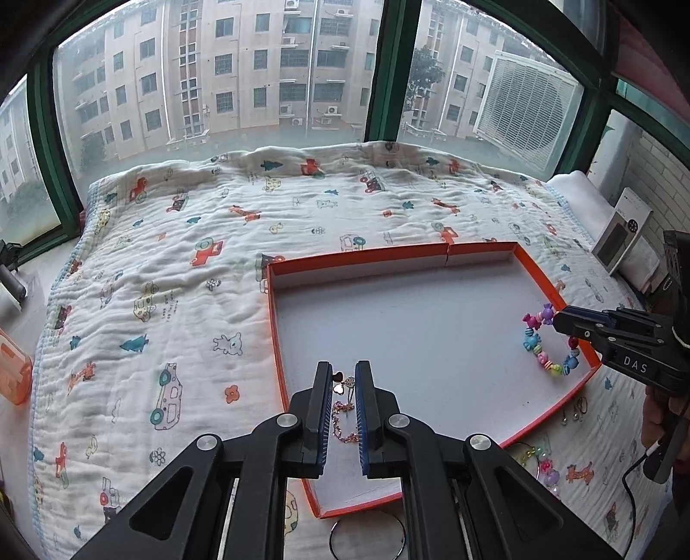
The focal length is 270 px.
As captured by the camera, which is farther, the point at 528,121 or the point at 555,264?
the point at 528,121

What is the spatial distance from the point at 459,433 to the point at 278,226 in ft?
0.889

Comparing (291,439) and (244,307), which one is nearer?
(291,439)

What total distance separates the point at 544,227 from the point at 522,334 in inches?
11.91

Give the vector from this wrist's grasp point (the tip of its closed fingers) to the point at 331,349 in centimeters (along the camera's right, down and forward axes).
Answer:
(-1.1, 0.3, 7.2)

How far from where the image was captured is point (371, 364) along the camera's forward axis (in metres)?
0.197

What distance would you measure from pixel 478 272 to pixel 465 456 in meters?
0.262

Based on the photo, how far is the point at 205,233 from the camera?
10.55 inches

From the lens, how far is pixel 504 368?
0.202m

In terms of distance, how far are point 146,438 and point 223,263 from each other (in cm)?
17.8

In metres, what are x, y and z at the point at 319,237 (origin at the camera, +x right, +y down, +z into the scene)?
(-0.028, -0.069, 0.284)

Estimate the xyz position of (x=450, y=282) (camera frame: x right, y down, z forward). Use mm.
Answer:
(110, -18, 263)

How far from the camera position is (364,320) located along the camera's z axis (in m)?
0.222

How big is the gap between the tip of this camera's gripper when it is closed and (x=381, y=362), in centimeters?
7.5

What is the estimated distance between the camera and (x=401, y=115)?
1.170 ft

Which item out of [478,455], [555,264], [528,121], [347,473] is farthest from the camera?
[528,121]

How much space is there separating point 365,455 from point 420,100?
514 mm

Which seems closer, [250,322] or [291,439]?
[291,439]

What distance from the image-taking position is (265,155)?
34.7cm

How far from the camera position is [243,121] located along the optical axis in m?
0.328

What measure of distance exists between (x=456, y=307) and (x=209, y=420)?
0.235 m

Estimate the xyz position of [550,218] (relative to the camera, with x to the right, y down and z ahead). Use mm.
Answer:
(432, -171, 416)

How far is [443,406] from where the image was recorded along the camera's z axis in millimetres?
179

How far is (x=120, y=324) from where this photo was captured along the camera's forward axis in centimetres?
18.6

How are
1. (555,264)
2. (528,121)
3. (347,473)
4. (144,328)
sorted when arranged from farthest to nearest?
1. (528,121)
2. (555,264)
3. (144,328)
4. (347,473)

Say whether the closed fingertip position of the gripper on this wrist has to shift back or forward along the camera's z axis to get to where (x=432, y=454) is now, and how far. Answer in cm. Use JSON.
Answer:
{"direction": "back", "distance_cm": 7.1}

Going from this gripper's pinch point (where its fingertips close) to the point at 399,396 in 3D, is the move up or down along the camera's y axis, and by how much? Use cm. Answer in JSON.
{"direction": "down", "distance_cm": 3.6}
